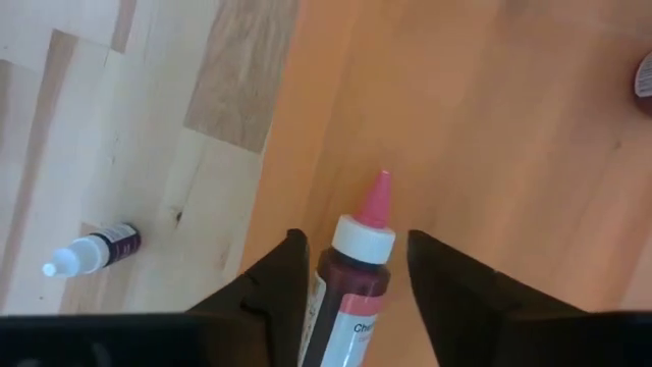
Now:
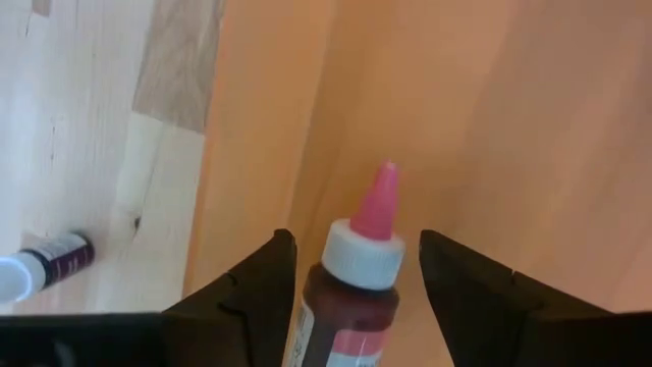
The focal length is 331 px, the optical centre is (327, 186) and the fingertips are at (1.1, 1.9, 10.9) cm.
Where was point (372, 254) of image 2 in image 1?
[371, 238]
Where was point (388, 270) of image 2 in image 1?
[383, 250]
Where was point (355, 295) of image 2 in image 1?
[358, 268]
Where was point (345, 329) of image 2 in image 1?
[350, 293]
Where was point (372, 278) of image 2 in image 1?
[372, 255]
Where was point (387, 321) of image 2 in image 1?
[382, 289]
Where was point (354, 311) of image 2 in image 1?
[357, 280]
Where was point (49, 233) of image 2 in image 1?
[103, 223]
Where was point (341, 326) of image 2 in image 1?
[347, 291]
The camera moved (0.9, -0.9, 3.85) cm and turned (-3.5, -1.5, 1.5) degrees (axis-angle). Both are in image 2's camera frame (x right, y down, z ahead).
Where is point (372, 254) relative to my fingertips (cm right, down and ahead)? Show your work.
Same point in image 1: (371, 238)
Lens distortion: small
Corrected for the turn = (371, 238) rotated by (3.5, 1.5, -1.5) degrees = (381, 216)
Shift in y = 216 - 254 = -38 px
Pixels from centre = 216 - 186 = 30 px
Depth = (focal length * move down - pixels from centre * move ahead) / shift = (331 * (-0.9) - 30 * 3.85) / (-38) = (-297.9 - 115.5) / (-38) = -413.4 / (-38) = 10.9 cm
Right of the camera = (x - centre x) * depth / focal length = (372 - 327) * 10.9 / 331 = 1.5 cm
Down from the camera = (y - centre y) * depth / focal length = (254 - 186) * 10.9 / 331 = 2.2 cm
From the fingertips = (right, down, depth) - fingertips = (1.5, 2.2, 10.9) - (1.1, 1.9, 10.9) = (0.4, 0.3, 0.0) cm
Between the fingers? yes
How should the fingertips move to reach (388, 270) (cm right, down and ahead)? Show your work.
Same point in image 1: (383, 250)
Lens distortion: small
Corrected for the turn = (383, 250) rotated by (3.5, 1.5, -1.5) degrees = (393, 228)
Shift in y = 228 - 270 = -42 px
Pixels from centre = 228 - 186 = 42 px
Depth = (focal length * move down - pixels from centre * move ahead) / shift = (331 * (-0.9) - 42 * 3.85) / (-42) = (-297.9 - 161.7) / (-42) = -459.6 / (-42) = 10.9 cm
Right of the camera = (x - centre x) * depth / focal length = (388 - 327) * 10.9 / 331 = 2.0 cm
Down from the camera = (y - centre y) * depth / focal length = (270 - 186) * 10.9 / 331 = 2.8 cm
From the fingertips = (right, down, depth) - fingertips = (2.0, 2.8, 10.9) - (1.1, 1.9, 10.9) = (0.9, 0.9, 0.0) cm
Between the fingers? yes
